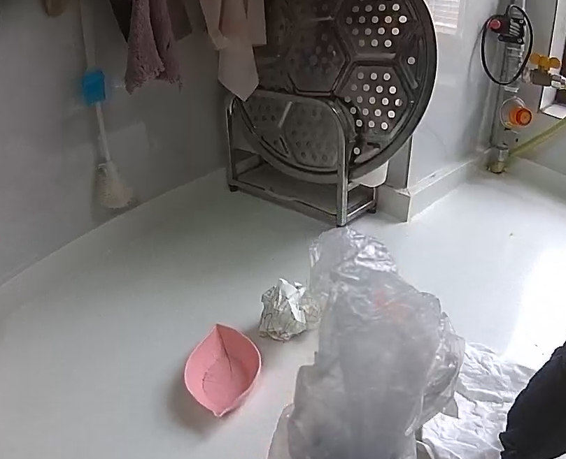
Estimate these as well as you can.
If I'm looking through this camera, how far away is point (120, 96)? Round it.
About 50 cm.
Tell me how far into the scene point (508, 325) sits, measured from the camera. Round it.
About 38 cm.
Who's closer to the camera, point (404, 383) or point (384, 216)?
Point (404, 383).
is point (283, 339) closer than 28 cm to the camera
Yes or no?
No.
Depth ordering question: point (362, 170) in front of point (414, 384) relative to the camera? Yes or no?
No.
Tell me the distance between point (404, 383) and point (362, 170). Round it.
About 44 cm.
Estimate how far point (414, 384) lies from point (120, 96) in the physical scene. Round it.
About 52 cm.
